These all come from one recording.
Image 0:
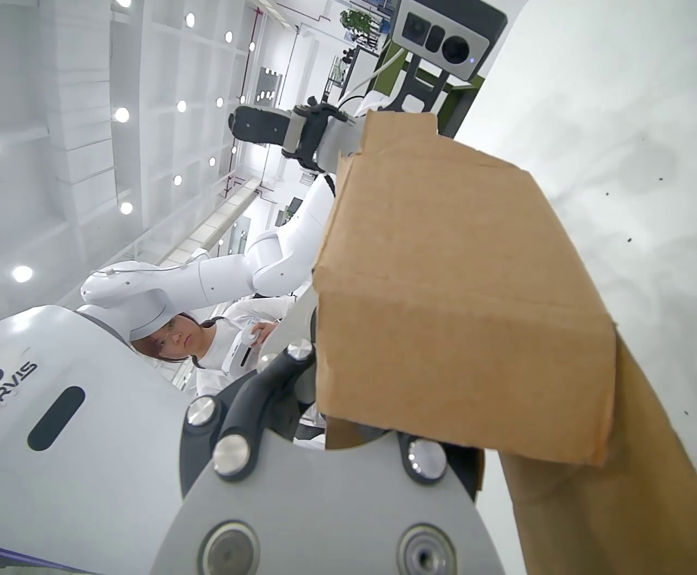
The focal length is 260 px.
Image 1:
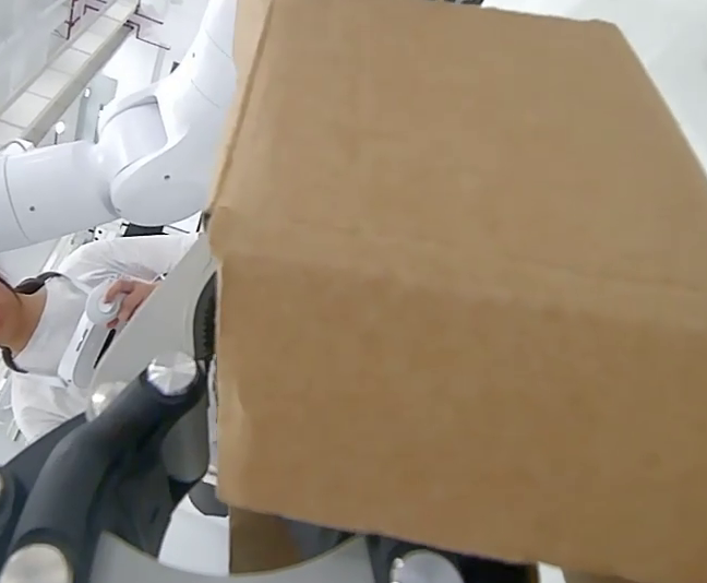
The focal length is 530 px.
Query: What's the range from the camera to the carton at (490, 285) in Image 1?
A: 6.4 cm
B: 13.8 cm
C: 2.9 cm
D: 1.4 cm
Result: A
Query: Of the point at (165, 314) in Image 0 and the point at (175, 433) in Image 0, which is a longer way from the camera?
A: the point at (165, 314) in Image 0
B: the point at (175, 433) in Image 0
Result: A
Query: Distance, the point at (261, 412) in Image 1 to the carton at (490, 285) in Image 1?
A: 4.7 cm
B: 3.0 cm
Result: B
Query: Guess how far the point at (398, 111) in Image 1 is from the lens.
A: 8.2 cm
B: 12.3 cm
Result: A
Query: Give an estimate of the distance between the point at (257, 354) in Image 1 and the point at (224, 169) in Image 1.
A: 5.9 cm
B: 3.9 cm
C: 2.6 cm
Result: C
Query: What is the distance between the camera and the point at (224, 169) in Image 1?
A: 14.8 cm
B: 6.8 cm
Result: B
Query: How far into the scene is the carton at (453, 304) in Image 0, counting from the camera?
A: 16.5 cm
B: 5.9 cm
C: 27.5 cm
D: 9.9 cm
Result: B
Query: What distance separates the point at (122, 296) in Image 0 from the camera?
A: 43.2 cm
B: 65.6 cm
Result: A
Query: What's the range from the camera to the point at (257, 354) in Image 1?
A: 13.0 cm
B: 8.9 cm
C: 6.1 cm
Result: C
